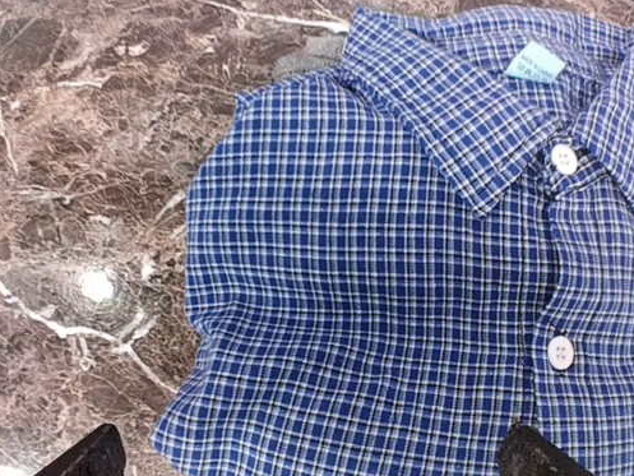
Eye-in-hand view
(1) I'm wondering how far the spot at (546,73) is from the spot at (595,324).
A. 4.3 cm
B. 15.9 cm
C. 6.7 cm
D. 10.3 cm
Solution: D
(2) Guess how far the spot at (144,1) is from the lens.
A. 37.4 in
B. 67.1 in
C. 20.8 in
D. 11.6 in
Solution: D
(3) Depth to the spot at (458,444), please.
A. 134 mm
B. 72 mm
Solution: A
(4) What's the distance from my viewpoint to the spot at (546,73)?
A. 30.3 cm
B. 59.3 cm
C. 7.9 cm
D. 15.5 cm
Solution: D
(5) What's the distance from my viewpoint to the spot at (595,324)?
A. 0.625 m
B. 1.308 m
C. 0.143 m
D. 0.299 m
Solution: C
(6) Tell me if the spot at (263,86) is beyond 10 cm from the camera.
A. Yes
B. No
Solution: A
